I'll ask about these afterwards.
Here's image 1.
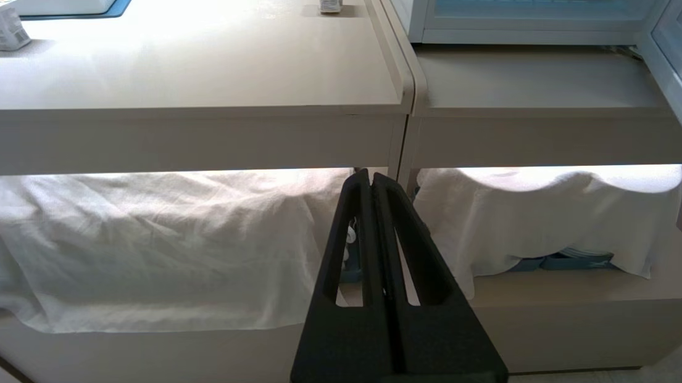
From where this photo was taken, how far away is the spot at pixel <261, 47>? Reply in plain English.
I'd estimate 601 mm.
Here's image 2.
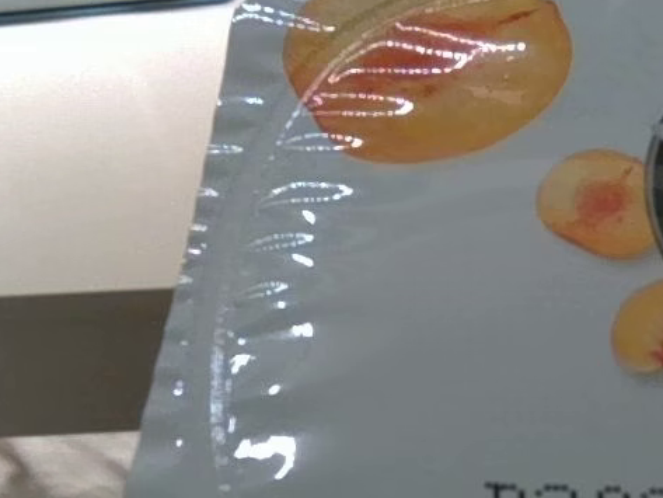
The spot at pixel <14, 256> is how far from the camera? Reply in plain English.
449 mm from the camera.
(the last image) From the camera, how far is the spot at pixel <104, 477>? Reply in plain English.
753 mm or so.
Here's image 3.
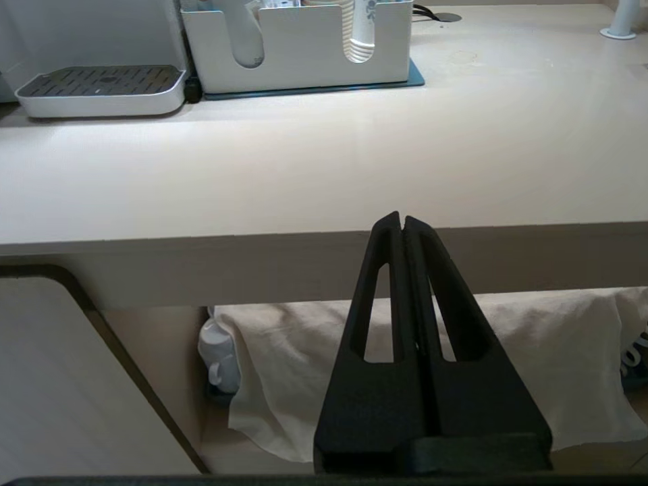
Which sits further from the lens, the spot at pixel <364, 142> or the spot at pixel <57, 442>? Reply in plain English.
That's the spot at pixel <57, 442>.
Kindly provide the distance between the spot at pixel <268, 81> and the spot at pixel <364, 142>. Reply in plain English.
Roughly 180 mm in a straight line.
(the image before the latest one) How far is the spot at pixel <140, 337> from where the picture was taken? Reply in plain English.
That's 435 mm.
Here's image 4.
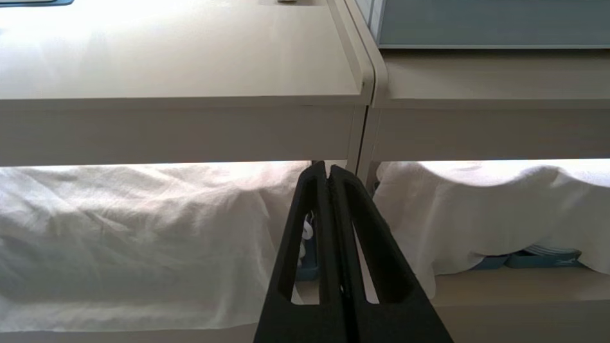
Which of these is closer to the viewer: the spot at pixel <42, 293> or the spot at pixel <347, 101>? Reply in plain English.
Should be the spot at pixel <347, 101>.
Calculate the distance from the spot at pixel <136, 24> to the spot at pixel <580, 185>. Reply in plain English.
Close to 820 mm.
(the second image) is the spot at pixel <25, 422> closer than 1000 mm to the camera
Yes.
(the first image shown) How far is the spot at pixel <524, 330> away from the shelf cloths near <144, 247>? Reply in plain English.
roughly 863 mm
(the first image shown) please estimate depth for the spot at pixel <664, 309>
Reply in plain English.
The camera is 921 mm from the spot at pixel <664, 309>.
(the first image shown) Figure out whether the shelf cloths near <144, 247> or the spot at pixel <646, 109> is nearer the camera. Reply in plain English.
That would be the spot at pixel <646, 109>.
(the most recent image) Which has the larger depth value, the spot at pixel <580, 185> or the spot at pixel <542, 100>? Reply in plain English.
The spot at pixel <580, 185>, I'd say.
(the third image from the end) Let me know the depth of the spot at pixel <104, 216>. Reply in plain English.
Roughly 465 mm.
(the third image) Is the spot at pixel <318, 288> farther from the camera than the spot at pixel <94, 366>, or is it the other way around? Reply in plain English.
The spot at pixel <94, 366>, I'd say.
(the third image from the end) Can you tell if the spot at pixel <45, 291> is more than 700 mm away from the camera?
No.
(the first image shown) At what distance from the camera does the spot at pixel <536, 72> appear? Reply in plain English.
Maybe 568 mm.
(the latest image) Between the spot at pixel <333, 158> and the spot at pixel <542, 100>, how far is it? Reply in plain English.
About 262 mm.
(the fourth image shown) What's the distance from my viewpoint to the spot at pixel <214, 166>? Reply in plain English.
The spot at pixel <214, 166> sits about 811 mm away.
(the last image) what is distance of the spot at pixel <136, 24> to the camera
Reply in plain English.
632 mm, roughly.
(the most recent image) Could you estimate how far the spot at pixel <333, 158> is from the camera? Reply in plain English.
Its depth is about 568 mm.
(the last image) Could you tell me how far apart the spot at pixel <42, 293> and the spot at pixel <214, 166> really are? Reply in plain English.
Estimated: 426 mm.
